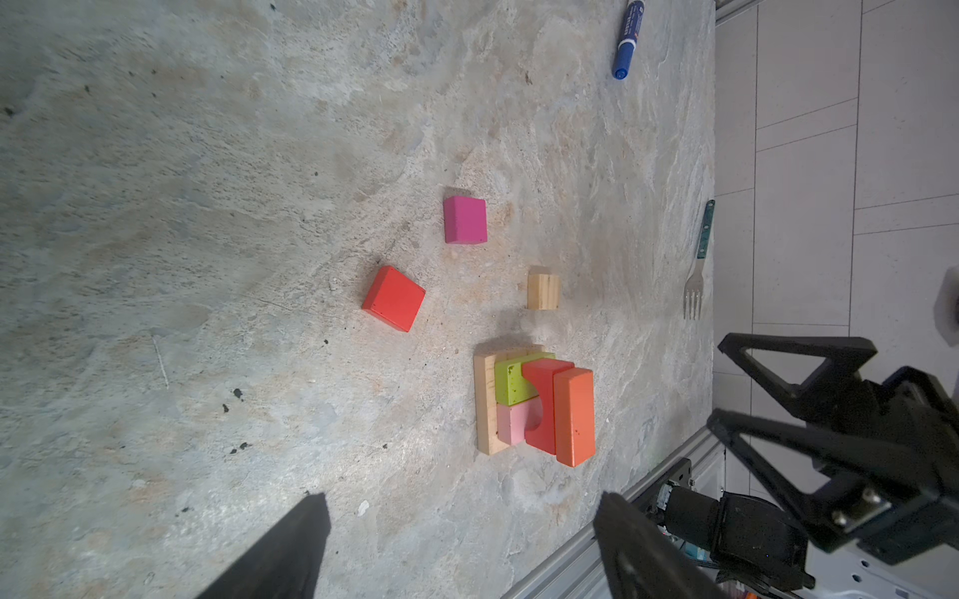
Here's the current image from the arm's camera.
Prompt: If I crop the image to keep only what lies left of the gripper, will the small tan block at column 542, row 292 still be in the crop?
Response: no

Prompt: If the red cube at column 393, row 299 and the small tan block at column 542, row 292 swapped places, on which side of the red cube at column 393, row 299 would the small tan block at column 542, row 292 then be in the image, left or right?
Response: left

